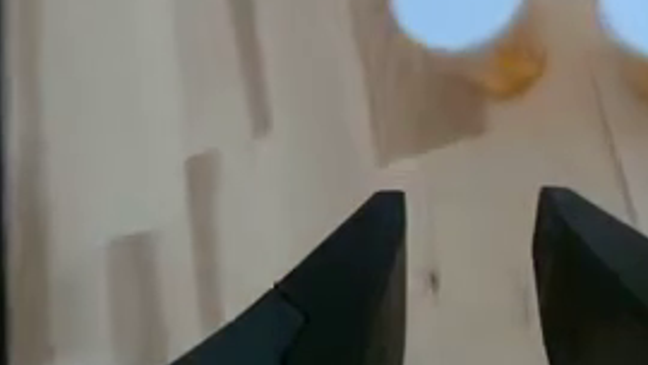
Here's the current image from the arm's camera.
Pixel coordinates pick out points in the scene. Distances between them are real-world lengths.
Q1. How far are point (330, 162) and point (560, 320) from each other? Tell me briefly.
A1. The 3D distance between point (330, 162) and point (560, 320) comes to 24 cm.

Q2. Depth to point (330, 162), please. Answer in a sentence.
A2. The estimated depth of point (330, 162) from the camera is 33 cm.

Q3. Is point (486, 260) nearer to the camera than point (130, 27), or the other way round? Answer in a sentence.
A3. Looking at point (130, 27) and point (486, 260), the camera sits closer to point (486, 260).

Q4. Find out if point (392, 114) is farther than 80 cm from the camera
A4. No

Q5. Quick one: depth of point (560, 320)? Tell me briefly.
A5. Along the camera's viewing axis, point (560, 320) is 9 cm out.

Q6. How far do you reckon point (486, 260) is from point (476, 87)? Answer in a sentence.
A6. The real-world distance between point (486, 260) and point (476, 87) is approximately 7 cm.

